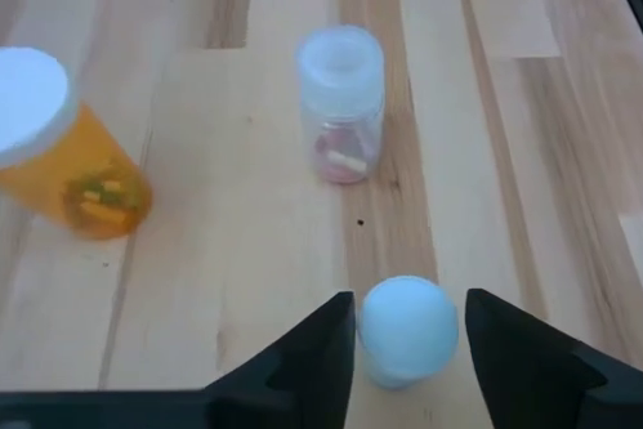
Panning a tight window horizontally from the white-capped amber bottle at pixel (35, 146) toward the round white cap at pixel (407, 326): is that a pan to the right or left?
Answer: Right.
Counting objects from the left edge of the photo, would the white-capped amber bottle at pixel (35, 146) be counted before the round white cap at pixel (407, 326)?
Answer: Yes.
